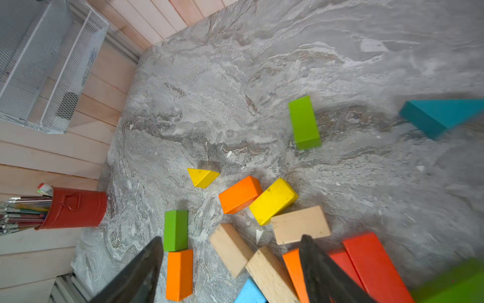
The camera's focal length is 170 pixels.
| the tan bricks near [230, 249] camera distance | 9.1 in |
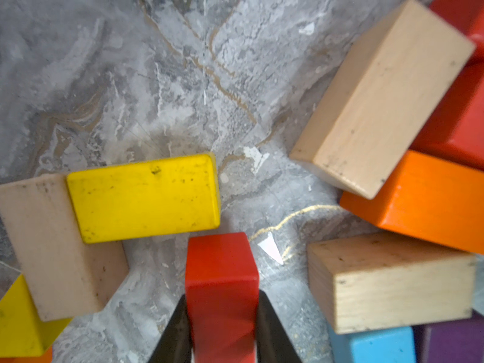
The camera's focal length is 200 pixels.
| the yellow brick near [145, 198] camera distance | 3.1 in |
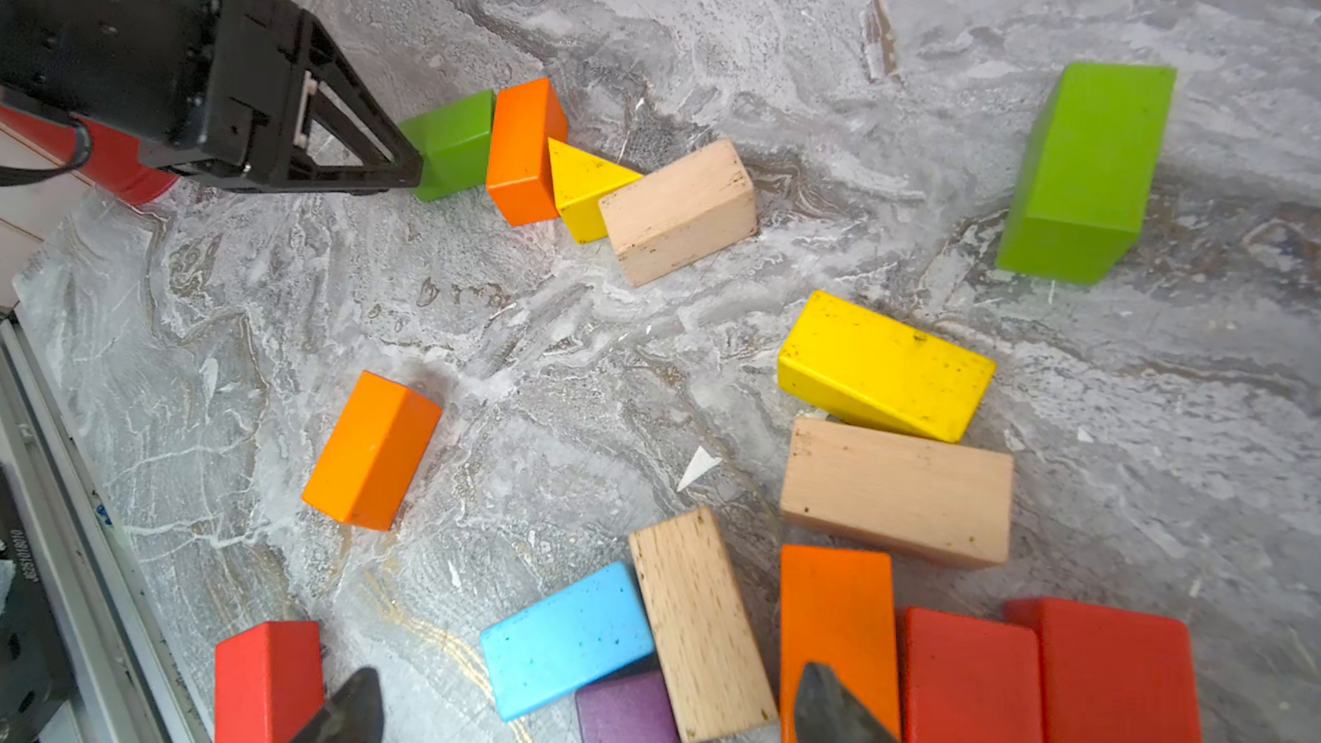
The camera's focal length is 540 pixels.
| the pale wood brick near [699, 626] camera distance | 6.5 in |
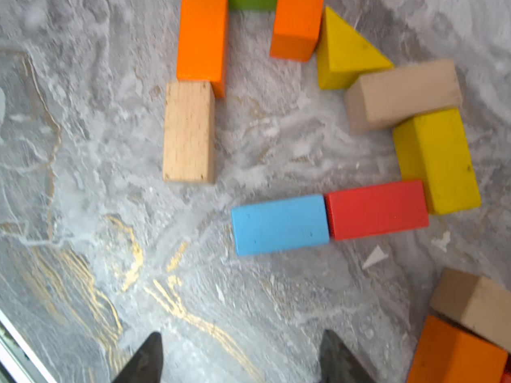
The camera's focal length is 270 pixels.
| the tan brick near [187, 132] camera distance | 6.7 in |
